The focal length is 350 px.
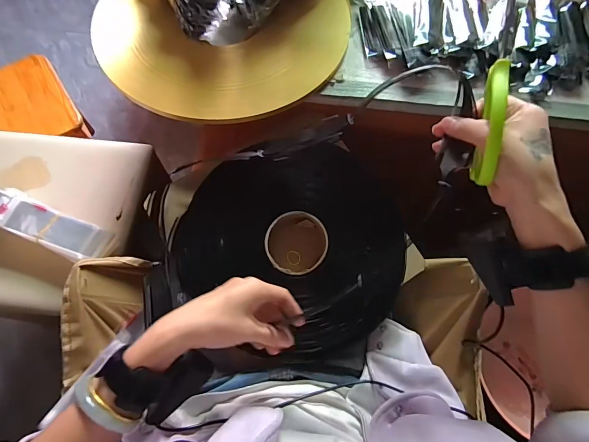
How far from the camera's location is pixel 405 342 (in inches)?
18.62

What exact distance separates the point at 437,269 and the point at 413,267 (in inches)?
1.28

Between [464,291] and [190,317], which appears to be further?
[464,291]

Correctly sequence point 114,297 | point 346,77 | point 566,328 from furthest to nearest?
point 346,77 → point 114,297 → point 566,328

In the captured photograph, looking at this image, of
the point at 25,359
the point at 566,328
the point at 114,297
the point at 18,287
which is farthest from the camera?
the point at 25,359

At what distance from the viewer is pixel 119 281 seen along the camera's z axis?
46.1 cm

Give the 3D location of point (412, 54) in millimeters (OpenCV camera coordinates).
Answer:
(165, -234, 492)

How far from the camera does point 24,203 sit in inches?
22.74

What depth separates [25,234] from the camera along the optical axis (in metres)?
0.555

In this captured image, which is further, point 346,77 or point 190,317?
point 346,77

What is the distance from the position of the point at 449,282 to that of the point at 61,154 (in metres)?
0.710

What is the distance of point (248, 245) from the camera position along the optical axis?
44.5cm

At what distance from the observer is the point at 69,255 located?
0.542 meters

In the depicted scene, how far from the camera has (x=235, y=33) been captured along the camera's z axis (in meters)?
0.548

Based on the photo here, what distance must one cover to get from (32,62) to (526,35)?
1064 millimetres

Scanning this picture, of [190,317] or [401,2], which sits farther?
[401,2]

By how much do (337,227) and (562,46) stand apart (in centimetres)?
41.9

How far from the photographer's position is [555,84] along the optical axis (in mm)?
506

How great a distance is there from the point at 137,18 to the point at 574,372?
677mm

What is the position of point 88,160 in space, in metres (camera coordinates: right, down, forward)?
(-0.388, -0.114, 0.660)

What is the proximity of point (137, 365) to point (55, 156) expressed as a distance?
0.550 meters

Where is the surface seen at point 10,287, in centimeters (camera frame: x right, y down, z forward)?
(-47.9, 11.2, 59.1)

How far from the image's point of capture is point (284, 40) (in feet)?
1.692
